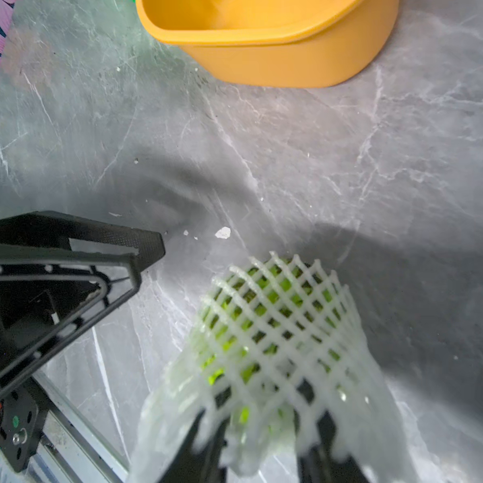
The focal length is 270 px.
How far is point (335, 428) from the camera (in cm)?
7.0
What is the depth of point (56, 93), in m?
0.335
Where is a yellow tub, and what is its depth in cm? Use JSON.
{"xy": [259, 42], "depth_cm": 13.1}
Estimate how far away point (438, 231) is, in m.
0.144
